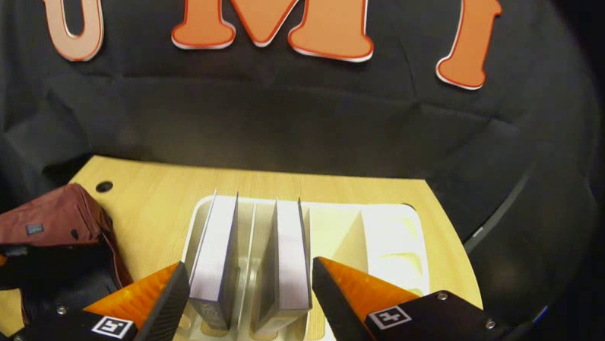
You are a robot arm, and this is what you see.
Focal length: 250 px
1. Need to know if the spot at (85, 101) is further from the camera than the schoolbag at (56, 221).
Yes.
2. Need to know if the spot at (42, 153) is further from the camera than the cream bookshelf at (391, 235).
Yes.
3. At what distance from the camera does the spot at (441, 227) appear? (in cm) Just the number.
60.5
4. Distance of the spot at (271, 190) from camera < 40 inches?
Yes.
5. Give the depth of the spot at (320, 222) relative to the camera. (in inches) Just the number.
15.6
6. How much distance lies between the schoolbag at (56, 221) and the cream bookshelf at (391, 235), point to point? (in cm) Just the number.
60.5
